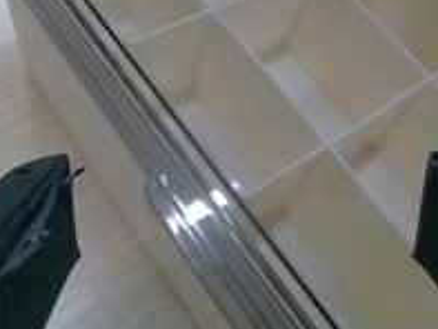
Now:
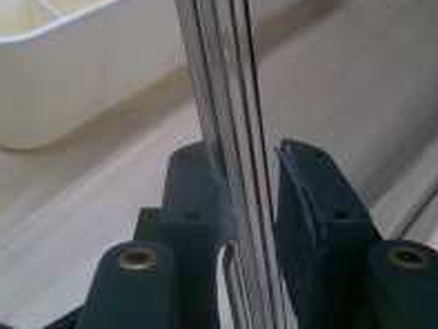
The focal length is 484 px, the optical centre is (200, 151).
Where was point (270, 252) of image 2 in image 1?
moved
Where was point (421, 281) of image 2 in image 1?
on the gripper
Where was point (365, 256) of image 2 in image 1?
on the gripper
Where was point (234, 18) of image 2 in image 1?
moved
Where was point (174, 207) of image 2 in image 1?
on the gripper
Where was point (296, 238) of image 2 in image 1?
on the gripper
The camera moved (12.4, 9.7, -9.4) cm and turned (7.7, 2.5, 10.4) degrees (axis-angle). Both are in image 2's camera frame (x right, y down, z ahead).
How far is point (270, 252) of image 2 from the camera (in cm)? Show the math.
Same point in image 1: it moved, so can't triangulate
Depth ~ 9.5 cm
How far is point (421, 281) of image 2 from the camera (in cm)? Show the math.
Same point in image 1: it moves with the camera, so can't triangulate
Depth ~ 6.6 cm
